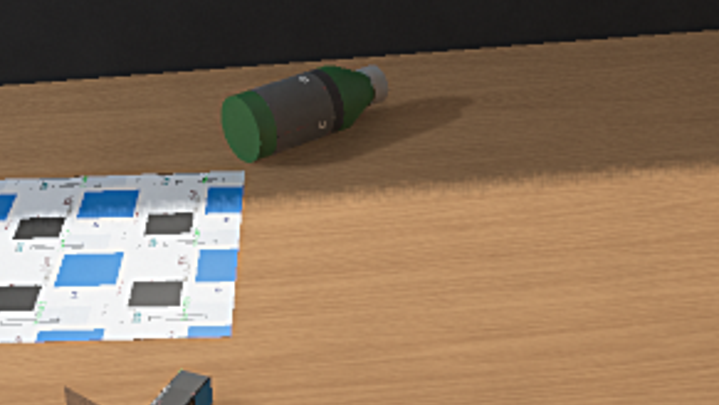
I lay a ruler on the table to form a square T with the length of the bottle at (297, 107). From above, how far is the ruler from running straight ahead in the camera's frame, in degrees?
39°.

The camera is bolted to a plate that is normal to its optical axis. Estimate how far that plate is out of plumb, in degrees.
28°.

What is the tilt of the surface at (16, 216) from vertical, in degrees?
90°.

